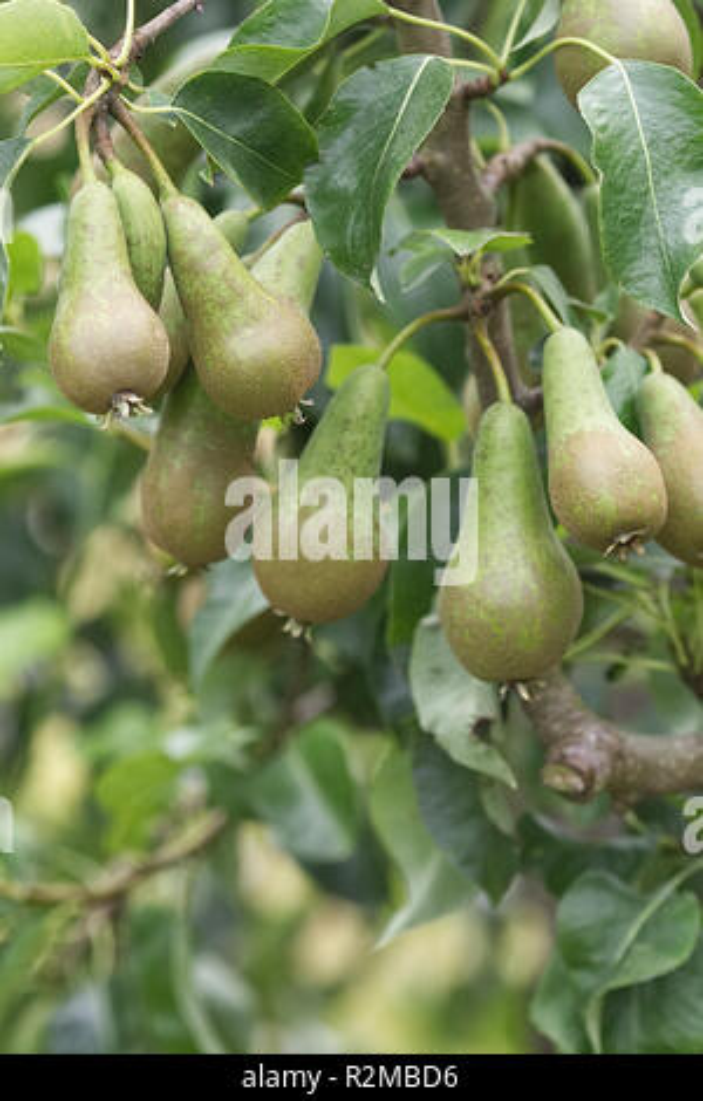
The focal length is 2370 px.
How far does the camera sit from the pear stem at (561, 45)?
1.024 m
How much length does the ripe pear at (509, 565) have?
0.115 m
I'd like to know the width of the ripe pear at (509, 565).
0.051 m
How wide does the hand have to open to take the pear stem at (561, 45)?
0.004 m
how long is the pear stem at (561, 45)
0.042 m
